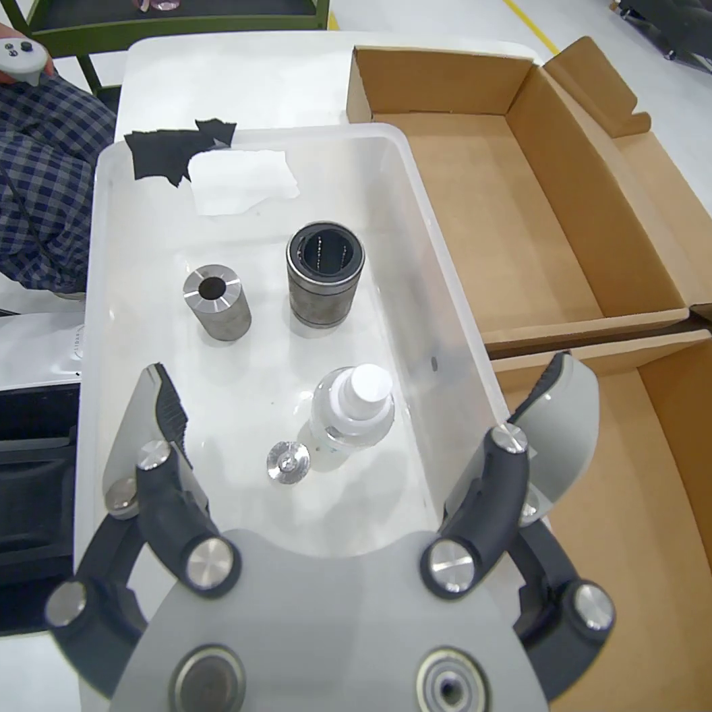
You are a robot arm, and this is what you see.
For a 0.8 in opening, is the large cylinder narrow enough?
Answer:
No
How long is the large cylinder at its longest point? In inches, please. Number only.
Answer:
3.2
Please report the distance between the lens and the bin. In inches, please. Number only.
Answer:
7.1
